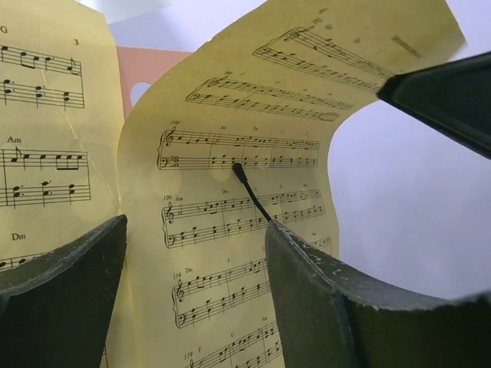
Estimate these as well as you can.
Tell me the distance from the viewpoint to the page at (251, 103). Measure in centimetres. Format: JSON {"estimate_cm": 18.5}
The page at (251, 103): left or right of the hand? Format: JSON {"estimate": "right"}
